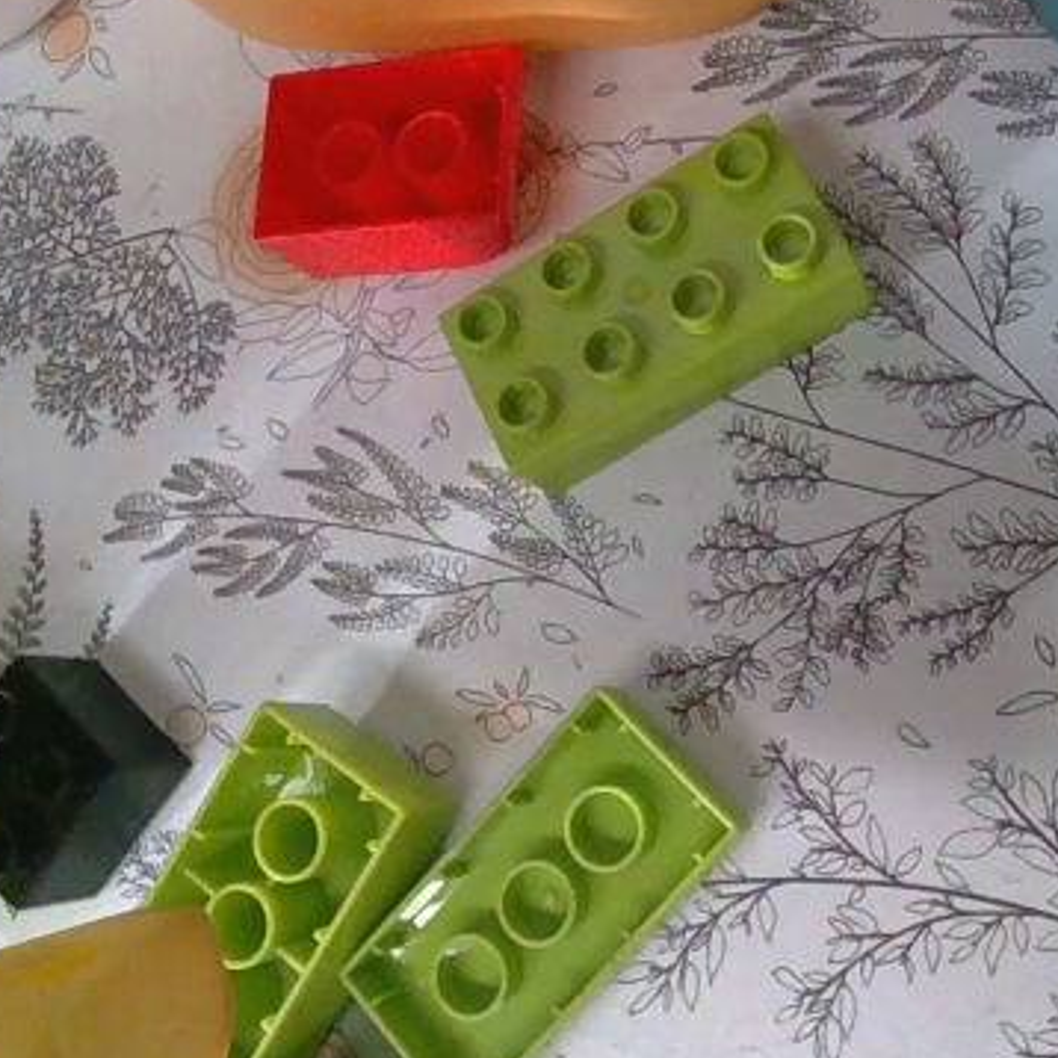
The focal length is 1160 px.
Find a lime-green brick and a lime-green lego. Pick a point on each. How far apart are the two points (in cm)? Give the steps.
Lime-green brick: pixel (320, 826), depth ≈ 17.9 cm
Lime-green lego: pixel (719, 270), depth ≈ 17.9 cm
Offset across the image ≈ 10.6 cm
Depth offset = 17.9 − 17.9 = 0.0 cm
Straight-line distance = √(offset across the image² + depth offset²) = √(10.6² + 0.0²) = 10.6 cm
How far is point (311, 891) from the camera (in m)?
0.185
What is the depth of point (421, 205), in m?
0.195
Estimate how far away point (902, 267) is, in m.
0.192
